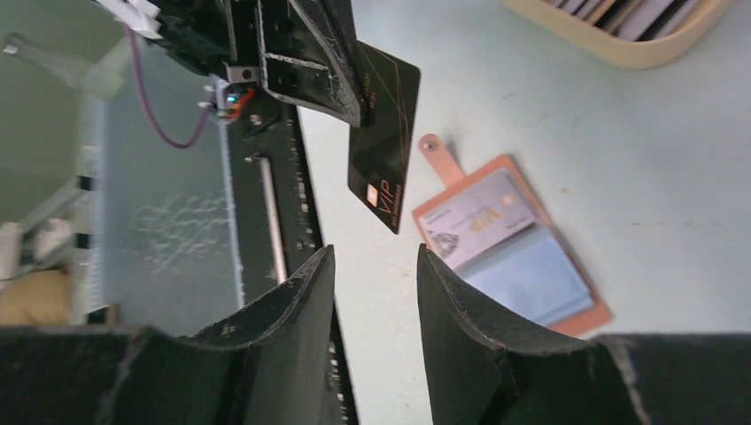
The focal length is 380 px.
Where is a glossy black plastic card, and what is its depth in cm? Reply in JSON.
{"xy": [385, 133], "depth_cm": 18.4}
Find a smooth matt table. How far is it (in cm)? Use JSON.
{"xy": [620, 159], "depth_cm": 30.0}
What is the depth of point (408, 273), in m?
0.373
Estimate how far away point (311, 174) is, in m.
0.475
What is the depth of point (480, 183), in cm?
34.5
